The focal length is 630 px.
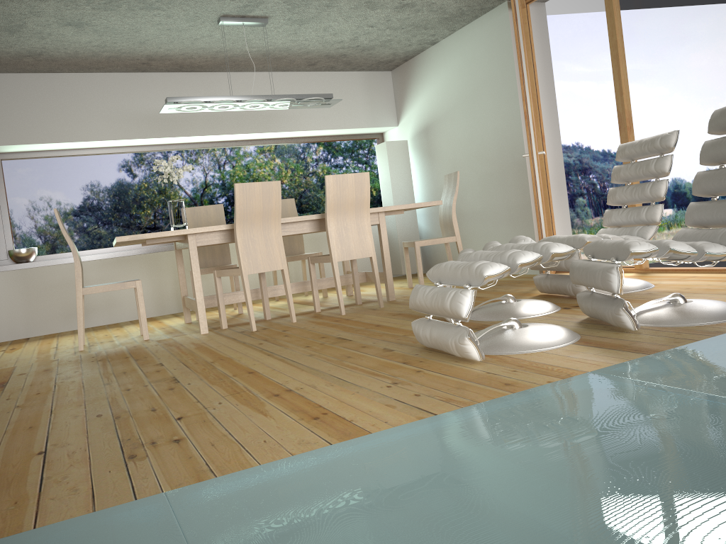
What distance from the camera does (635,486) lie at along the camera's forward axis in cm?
127

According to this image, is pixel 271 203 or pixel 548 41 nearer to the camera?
pixel 271 203

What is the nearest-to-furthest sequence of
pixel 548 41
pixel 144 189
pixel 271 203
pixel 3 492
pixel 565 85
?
pixel 3 492
pixel 271 203
pixel 548 41
pixel 144 189
pixel 565 85

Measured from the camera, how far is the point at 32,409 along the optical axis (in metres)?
2.72

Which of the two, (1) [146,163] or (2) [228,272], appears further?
(1) [146,163]

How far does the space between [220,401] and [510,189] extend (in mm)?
4093

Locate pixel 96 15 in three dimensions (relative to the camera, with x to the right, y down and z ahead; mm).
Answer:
(-2004, -1788, 4732)

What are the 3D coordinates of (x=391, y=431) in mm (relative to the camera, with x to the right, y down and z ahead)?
(81, 514, 1808)

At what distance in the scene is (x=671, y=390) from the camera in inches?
73.1

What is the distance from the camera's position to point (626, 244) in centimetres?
274

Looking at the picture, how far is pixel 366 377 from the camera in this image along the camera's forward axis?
2512mm

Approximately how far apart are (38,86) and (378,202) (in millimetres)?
3915

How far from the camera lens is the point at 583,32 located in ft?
63.6

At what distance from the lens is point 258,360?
3201 mm

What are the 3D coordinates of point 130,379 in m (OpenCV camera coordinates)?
(-1.15, 0.63, 3.12)

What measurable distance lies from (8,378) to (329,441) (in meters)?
2.68

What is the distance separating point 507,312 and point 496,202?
2.74 metres

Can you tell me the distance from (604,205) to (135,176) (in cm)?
1630

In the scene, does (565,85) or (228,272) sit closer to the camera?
(228,272)

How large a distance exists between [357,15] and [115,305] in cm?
357

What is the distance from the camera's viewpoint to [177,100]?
491 centimetres

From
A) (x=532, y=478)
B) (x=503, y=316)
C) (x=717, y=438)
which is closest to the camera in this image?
(x=532, y=478)

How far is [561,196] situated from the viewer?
5773mm
